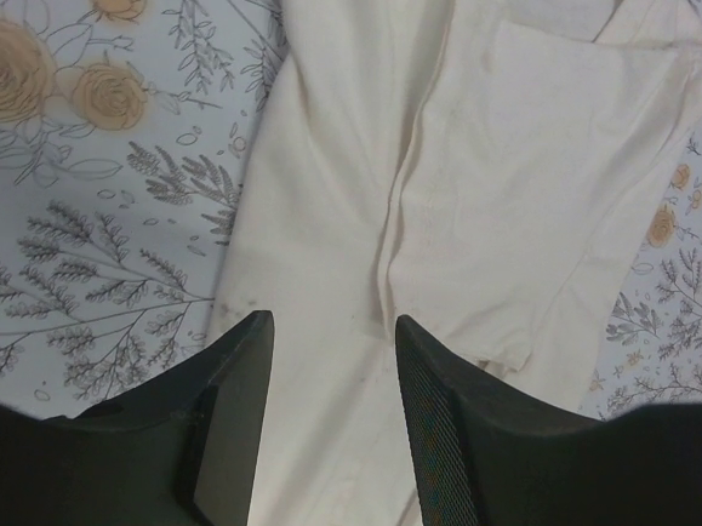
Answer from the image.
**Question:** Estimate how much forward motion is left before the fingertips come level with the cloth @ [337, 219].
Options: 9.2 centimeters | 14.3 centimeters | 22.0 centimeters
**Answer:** 9.2 centimeters

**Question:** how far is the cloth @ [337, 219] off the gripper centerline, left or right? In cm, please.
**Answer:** Right: 0.2 centimeters.

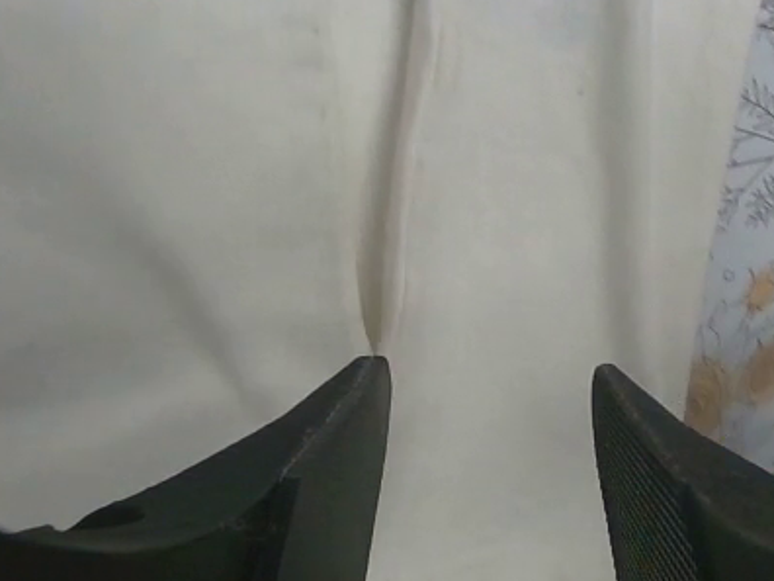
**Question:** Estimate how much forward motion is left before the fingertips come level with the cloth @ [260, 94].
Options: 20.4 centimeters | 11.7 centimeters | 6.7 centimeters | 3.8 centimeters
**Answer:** 6.7 centimeters

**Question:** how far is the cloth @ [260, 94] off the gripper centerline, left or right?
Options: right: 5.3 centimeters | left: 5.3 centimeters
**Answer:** left: 5.3 centimeters

